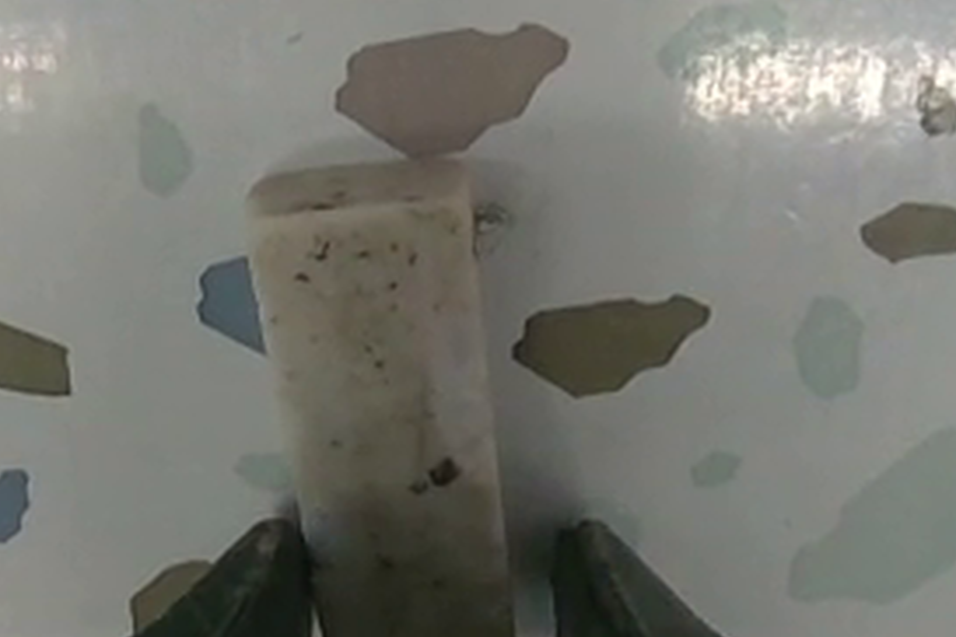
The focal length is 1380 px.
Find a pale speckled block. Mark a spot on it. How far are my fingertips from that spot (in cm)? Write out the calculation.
Where the fingertips would meet: at (428, 554), depth ≈ 14.9 cm
Pale speckled block: at (386, 421), depth ≈ 13.0 cm
Ahead = object depth - fingertip depth = 13.0 - 14.9 = -1.9 cm
Right of the fingertips ≈ -0.4 cm
Down from the fingertips ≈ -1.5 cm
Distance = sqrt(ahead^2 + right^2 + down^2) = sqrt((-1.9)^2 + (-0.4)^2 + (-1.5)^2) = 2.5 cm
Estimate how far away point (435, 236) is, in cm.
12.2
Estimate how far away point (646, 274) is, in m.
0.135
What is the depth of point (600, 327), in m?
0.138
